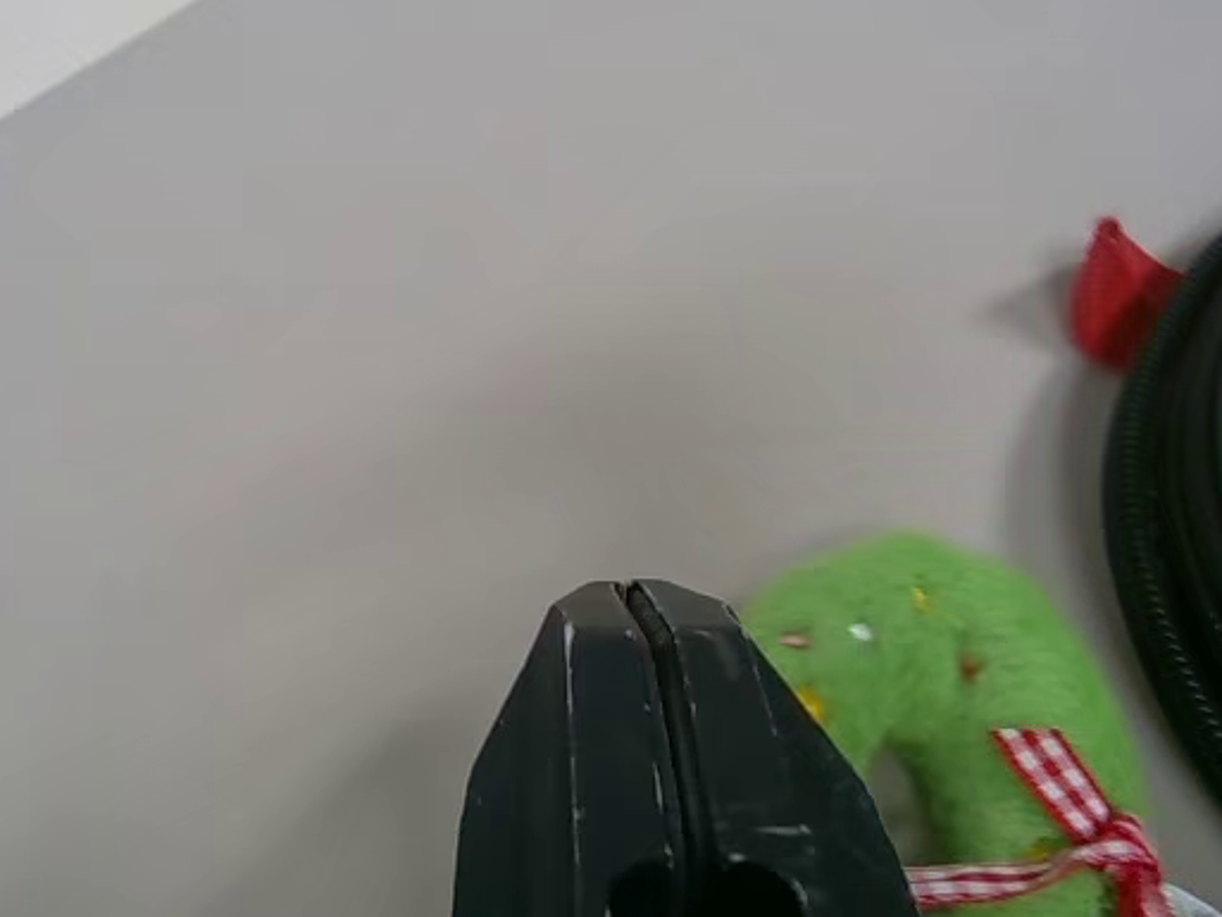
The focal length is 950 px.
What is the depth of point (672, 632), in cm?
7.9
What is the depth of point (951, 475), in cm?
16.4
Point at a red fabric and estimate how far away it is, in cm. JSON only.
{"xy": [1123, 291], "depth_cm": 16.0}
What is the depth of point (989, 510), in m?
0.159
